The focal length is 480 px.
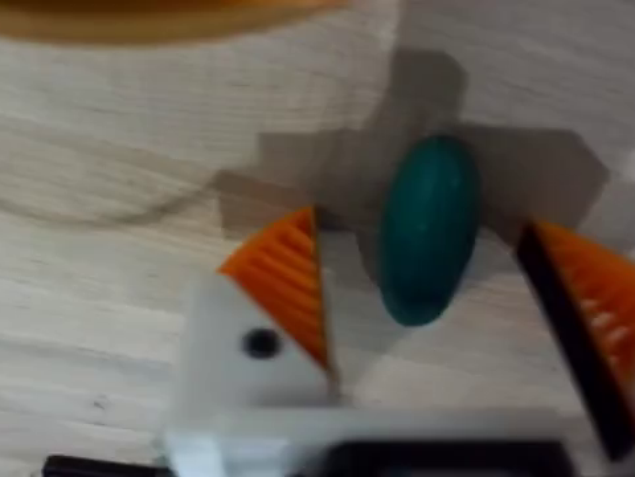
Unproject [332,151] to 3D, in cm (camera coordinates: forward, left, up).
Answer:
(17.2, -0.5, 3.1)

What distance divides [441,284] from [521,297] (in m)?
0.052

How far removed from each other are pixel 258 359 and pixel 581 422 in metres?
0.215

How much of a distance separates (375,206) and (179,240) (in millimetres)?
79

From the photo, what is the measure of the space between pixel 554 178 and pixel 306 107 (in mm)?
94

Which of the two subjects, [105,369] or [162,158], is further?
[105,369]

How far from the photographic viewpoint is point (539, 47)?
0.503 feet

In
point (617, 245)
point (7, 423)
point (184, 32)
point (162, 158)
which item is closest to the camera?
point (184, 32)

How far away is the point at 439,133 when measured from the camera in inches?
6.63

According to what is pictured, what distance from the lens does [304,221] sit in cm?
17.4

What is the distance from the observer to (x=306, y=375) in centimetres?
11.1

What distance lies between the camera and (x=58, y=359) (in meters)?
0.232

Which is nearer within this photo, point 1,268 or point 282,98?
point 282,98

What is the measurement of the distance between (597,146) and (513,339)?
9.5 cm

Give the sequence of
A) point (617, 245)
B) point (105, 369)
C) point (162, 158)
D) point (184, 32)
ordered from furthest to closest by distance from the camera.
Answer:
point (105, 369) → point (617, 245) → point (162, 158) → point (184, 32)

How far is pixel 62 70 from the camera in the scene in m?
0.156

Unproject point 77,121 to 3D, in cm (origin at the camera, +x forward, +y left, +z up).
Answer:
(16.6, 8.4, 4.1)

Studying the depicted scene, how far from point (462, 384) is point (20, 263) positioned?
0.211m

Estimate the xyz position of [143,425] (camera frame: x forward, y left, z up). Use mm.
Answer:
(262, 96, -103)

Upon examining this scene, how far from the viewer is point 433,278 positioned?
0.577 feet

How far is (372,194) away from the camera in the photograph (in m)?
0.182

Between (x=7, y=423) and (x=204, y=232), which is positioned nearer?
(x=204, y=232)

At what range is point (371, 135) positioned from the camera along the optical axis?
16.9 centimetres
